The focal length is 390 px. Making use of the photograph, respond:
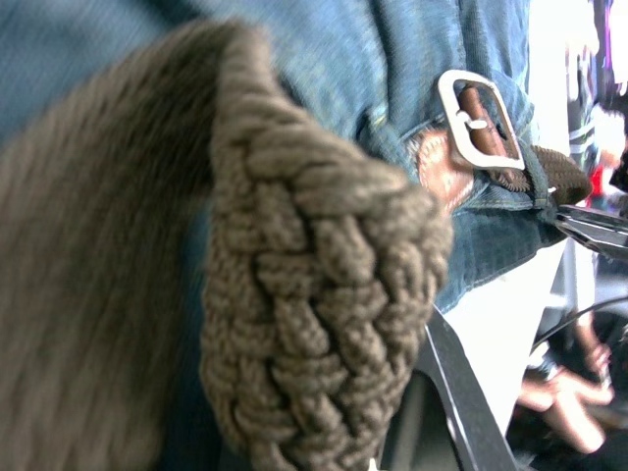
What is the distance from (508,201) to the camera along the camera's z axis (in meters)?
0.182

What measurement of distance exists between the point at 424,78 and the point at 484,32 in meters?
0.090

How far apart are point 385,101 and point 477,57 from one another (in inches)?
3.83

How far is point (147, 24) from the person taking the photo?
0.237 ft

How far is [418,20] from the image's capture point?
0.471 feet

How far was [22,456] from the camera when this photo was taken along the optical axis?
61mm

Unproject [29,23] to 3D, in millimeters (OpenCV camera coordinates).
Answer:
(-46, -34, 63)

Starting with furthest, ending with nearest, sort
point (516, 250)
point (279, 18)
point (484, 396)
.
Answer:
point (516, 250) > point (279, 18) > point (484, 396)

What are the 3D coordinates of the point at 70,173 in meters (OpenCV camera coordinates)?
(-0.040, -0.010, 0.064)

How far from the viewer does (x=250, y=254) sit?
0.054 meters

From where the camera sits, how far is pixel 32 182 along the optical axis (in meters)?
0.062

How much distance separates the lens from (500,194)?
176 mm

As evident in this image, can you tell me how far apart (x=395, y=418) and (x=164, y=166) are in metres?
0.059

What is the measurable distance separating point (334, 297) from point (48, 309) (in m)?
0.048

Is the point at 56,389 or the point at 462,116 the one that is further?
the point at 462,116

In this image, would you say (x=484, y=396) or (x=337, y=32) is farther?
(x=337, y=32)

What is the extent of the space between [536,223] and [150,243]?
0.203 meters

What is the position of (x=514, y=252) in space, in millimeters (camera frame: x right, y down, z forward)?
(102, 9, 193)

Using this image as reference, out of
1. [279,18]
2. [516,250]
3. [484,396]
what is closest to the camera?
[484,396]

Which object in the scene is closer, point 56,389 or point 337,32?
point 56,389

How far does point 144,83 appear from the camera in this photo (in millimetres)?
68

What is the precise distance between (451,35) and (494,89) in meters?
0.031

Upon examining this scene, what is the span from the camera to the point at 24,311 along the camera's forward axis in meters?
0.062
